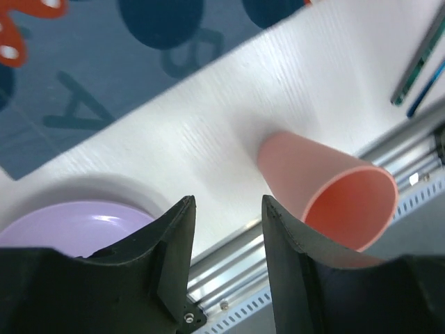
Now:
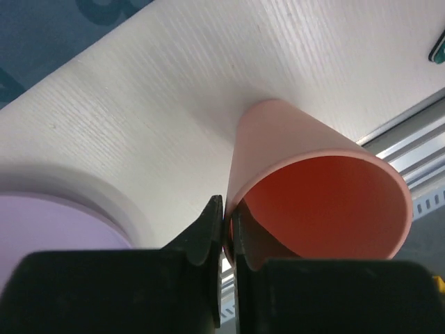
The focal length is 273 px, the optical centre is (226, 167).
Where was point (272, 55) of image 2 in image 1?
[287, 99]
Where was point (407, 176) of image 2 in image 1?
hidden
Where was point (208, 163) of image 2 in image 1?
[237, 178]
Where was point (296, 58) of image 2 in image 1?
[303, 102]
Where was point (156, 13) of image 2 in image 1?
[213, 71]
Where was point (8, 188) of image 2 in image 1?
[83, 197]
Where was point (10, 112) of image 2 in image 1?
[99, 137]
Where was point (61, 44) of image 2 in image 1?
[146, 90]
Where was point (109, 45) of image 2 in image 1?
[178, 91]
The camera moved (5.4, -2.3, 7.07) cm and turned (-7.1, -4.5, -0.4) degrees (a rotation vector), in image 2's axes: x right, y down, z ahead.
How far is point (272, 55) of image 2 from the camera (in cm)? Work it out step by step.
Same point in image 1: (287, 99)
Lens distortion: small
With the camera's turn undone = (287, 99) rotated by (7.1, 4.5, 0.4) degrees = (314, 60)
Parallax in x = 314 − 272 = 42 px
Pixels from centre = 314 − 226 = 88 px
Depth = (focal length × move right − pixels from centre × move ahead) ÷ parallax = (273 × 5.4 − 88 × 7.07) ÷ 42 = (1474.2 − 622.16) ÷ 42 = 852.04 ÷ 42 = 20.3 cm
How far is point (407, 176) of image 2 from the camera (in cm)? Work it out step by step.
Same point in image 1: hidden, so can't triangulate
Estimated depth ≈ 29.7 cm
